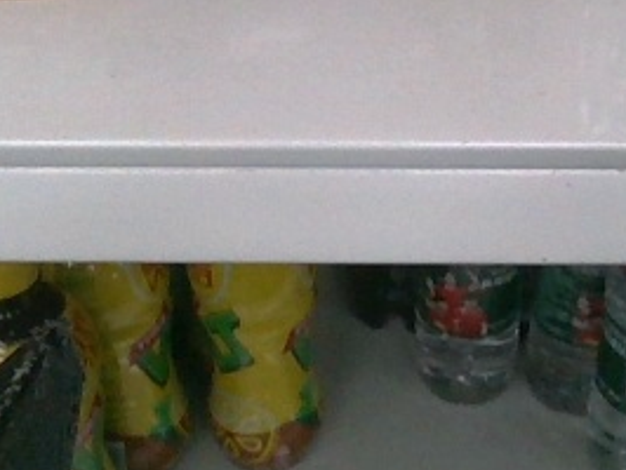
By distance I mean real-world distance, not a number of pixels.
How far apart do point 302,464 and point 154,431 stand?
9.2cm

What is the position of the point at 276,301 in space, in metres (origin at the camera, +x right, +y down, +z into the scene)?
(-0.018, 0.033, 0.484)

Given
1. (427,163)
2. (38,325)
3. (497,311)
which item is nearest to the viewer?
(427,163)

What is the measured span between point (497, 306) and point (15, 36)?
1.042 feet

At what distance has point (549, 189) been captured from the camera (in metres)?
0.265

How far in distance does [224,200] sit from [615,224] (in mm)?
114

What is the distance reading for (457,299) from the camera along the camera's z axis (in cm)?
54.7

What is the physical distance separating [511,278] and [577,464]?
0.387 feet

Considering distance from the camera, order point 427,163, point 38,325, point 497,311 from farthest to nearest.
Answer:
point 497,311, point 38,325, point 427,163

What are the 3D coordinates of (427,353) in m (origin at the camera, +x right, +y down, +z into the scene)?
(0.071, 0.073, 0.589)

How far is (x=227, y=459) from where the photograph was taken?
57.2 cm

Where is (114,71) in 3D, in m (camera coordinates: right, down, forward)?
(-0.067, -0.056, 0.319)

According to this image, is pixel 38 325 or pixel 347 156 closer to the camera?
pixel 347 156

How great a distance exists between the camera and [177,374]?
58.3 centimetres

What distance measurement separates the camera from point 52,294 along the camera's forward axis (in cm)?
42.8

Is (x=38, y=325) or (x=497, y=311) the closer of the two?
(x=38, y=325)

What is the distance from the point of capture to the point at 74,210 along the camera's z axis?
0.283 metres

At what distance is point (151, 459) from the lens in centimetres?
54.5

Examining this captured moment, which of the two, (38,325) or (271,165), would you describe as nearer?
(271,165)

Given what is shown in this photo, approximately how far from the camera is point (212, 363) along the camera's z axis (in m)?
0.530

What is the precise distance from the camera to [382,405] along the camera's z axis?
60.1 cm

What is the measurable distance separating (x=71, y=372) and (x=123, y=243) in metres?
0.186

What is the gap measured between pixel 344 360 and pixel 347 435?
0.214 feet
